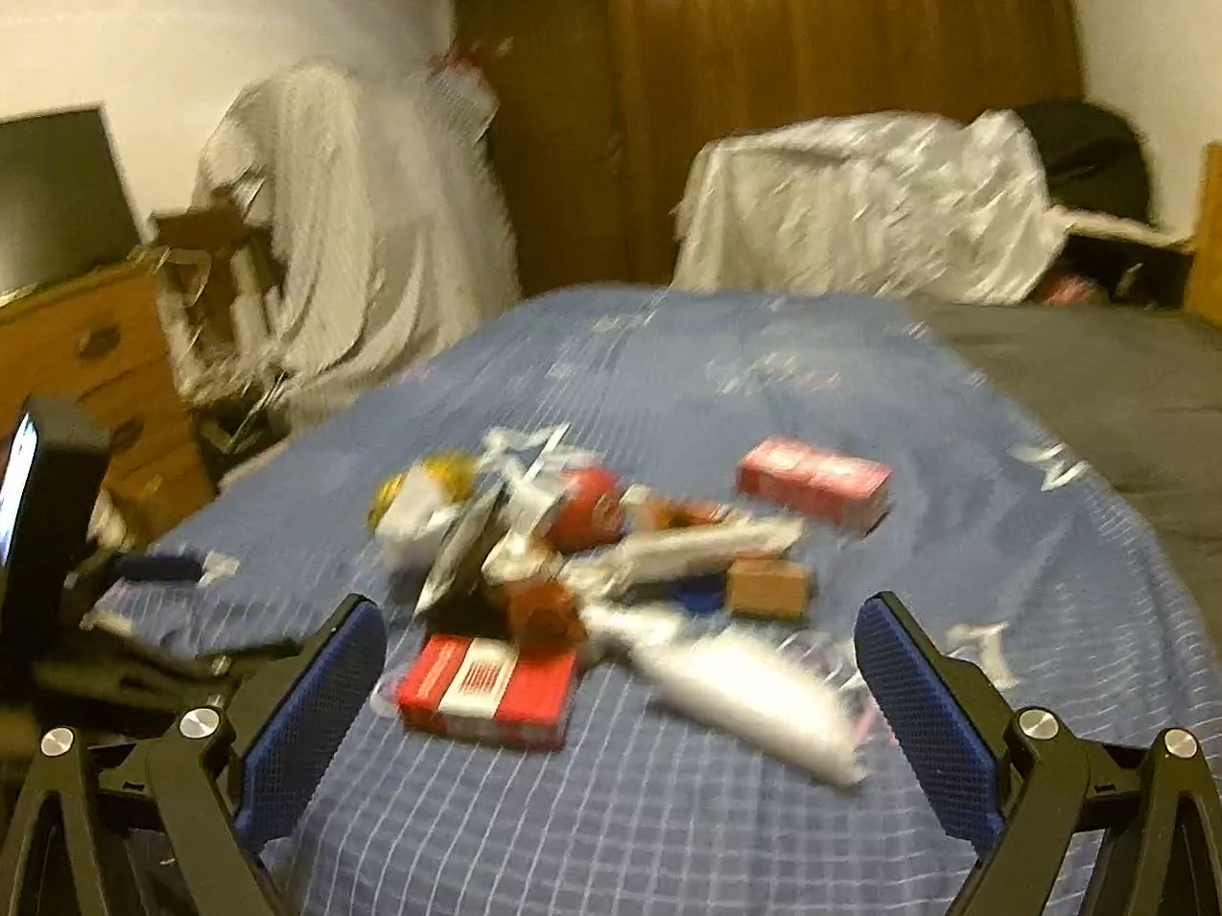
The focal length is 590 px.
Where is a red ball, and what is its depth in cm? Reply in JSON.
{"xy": [591, 519], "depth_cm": 42.8}
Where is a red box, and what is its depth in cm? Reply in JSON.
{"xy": [468, 688], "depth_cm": 27.7}
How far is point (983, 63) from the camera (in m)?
1.56
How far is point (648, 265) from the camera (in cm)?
218.0
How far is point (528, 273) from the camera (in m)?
2.79
